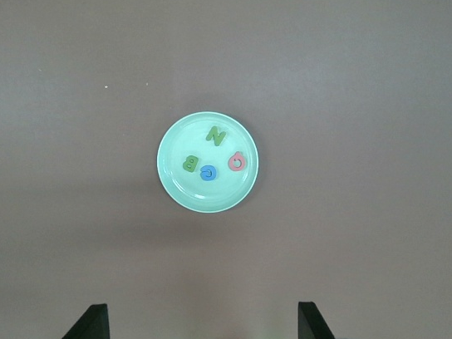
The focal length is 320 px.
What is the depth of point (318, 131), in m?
0.63
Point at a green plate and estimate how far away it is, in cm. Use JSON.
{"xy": [207, 160], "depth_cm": 65.0}
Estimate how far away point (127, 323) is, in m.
0.73
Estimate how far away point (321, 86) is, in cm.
61.6
